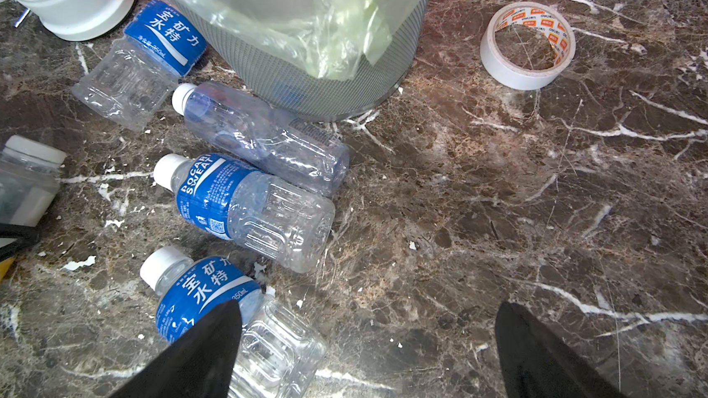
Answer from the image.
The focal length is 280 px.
<question>Is the right half of the image free of the Pocari bottle at (235,201)?</question>
<answer>yes</answer>
<question>Which side of the frame, right or left, is free of the Pocari bottle at (235,201)?</question>
<answer>right</answer>
<question>To move the blue-labelled bottle at (152,56) farther from the frame's centre, would a right or left pan of the camera help?</question>
<answer>right</answer>
